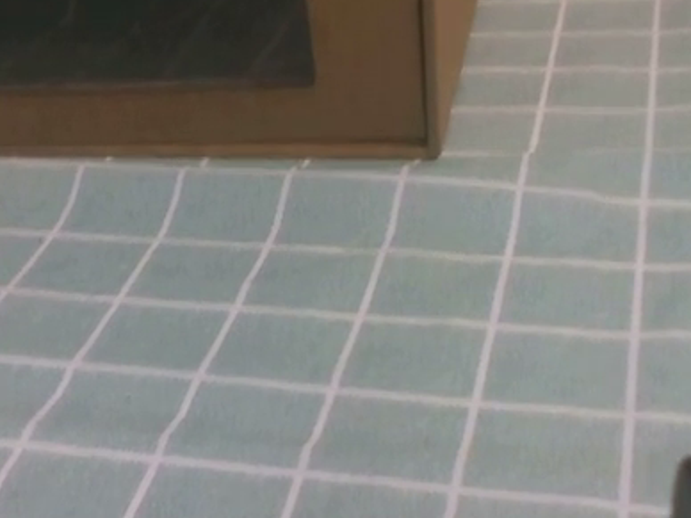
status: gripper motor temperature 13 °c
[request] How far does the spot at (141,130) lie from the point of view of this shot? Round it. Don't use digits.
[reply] fifty centimetres
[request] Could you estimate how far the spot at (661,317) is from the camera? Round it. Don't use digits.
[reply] thirty-seven centimetres
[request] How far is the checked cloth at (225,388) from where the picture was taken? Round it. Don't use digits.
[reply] thirty-six centimetres
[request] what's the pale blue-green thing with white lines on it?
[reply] a checked cloth
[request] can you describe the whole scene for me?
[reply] a pale blue-green surface with white grid lines fills most of the view. a brown, box-like object with a dark panel on it is at the top left, partly cut off by the frame. a bit of something dark also shows at the lower right edge.
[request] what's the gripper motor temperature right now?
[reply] 13 °c
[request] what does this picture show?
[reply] a brown box-like object with a dark panel sits on a pale blue-green cloth with white grid lines.
